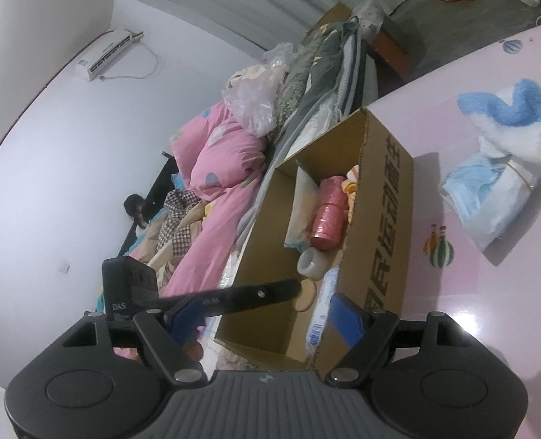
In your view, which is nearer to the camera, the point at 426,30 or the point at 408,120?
the point at 408,120

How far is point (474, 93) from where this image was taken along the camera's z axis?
17.5cm

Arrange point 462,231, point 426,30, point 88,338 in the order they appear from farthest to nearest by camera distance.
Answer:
point 426,30, point 462,231, point 88,338

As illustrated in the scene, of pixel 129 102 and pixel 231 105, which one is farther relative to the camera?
pixel 129 102

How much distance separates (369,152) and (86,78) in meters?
3.167

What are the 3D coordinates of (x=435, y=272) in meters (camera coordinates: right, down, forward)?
(0.171, 0.052, 0.237)

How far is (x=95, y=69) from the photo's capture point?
212.3 cm

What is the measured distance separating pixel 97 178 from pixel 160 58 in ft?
5.343

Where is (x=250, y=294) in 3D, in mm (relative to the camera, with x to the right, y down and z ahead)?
(-16, 59, 206)

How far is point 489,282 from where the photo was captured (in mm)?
176

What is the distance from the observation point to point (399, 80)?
3.659ft

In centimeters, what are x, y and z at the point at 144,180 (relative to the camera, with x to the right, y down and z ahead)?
(-116.4, -37.1, 227.5)

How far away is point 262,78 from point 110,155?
203.5 cm

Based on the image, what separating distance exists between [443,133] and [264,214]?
30.3 cm

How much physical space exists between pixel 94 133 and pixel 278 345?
2651 millimetres

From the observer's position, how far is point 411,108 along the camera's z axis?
382 millimetres

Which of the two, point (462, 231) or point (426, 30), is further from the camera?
point (426, 30)

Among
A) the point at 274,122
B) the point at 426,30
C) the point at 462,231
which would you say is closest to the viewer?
the point at 462,231

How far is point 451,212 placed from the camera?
0.247 meters

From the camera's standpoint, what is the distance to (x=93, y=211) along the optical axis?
1990mm

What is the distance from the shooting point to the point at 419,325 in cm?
7.7

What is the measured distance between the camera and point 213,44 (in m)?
2.484

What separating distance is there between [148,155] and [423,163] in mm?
2507
